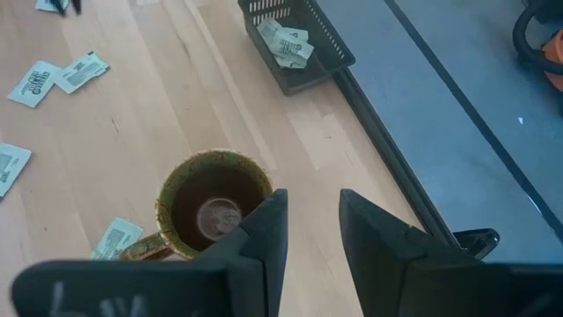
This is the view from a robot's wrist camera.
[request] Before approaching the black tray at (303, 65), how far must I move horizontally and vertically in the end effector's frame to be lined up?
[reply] right by 1.0 inches, up by 1.3 inches
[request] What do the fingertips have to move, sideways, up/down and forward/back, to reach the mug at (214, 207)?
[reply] left by 3.5 inches, down by 4.8 inches, forward by 7.9 inches
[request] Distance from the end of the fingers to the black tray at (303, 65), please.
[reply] approximately 14.2 inches
